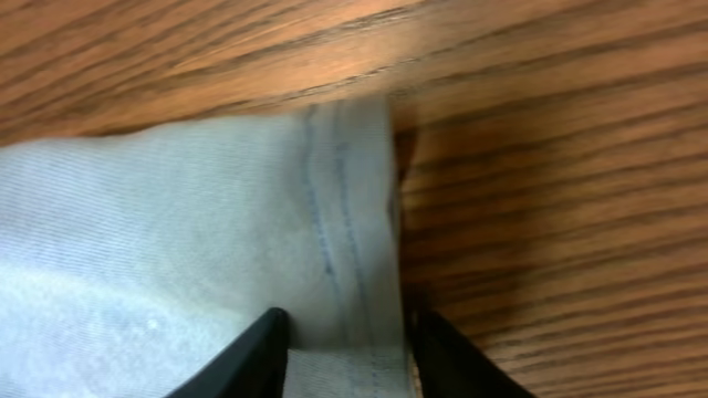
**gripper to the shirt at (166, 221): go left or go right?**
Left

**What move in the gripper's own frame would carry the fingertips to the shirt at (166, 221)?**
0.046 m left, 0.029 m up and 0.006 m forward

